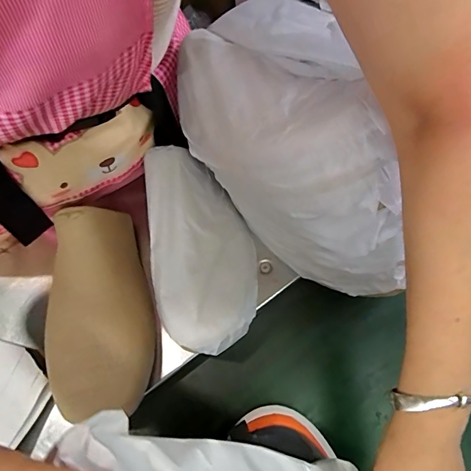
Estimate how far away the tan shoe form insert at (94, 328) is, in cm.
40.1
